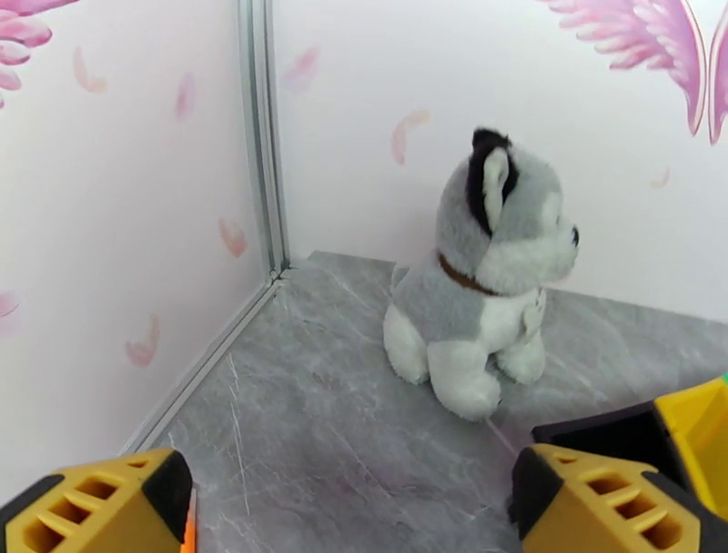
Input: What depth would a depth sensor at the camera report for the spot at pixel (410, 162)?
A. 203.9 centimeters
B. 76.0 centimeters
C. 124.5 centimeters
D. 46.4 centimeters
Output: D
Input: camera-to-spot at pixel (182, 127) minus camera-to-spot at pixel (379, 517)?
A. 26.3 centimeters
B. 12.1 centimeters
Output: B
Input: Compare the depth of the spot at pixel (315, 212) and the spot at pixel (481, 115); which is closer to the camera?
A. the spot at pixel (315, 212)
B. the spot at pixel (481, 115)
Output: B
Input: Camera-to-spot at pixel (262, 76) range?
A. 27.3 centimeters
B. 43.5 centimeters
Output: B
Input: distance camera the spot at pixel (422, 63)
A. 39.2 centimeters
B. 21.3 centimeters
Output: A
